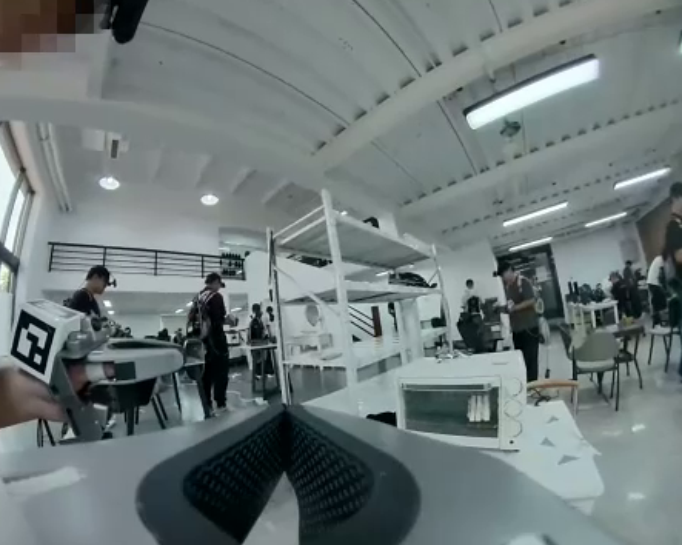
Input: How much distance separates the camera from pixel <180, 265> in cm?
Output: 581 cm.
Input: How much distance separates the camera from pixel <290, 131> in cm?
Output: 189 cm.
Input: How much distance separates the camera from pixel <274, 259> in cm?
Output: 164 cm.
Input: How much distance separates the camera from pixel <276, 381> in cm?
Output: 347 cm.
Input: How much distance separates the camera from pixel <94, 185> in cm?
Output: 399 cm.
